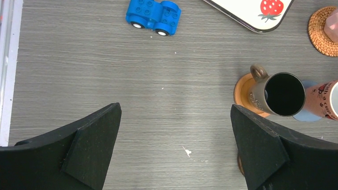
Counting only the direction the gripper points, the pink patterned cup at (326, 100) is ahead of the jaw tips by 3 in.
In this image, the pink patterned cup at (326, 100) sits on the gripper's right.
